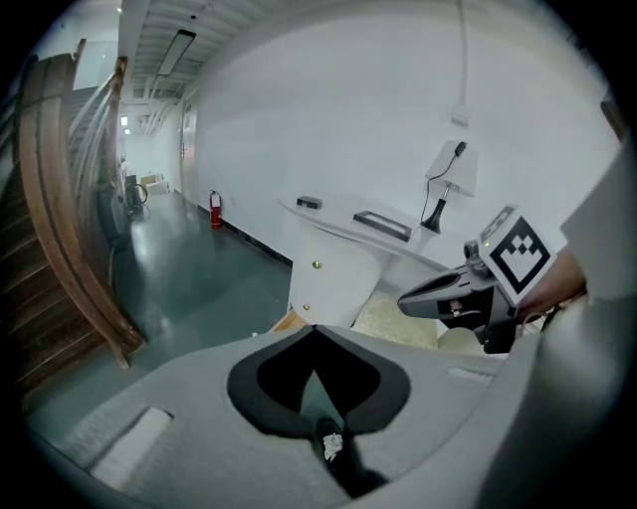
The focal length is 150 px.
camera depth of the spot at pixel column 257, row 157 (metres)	1.14
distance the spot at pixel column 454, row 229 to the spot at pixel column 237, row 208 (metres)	1.88
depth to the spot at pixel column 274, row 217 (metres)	1.27
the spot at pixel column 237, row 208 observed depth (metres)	1.54
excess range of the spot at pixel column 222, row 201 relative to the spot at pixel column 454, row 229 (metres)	1.09
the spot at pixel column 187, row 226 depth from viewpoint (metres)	1.68
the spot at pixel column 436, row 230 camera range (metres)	0.55
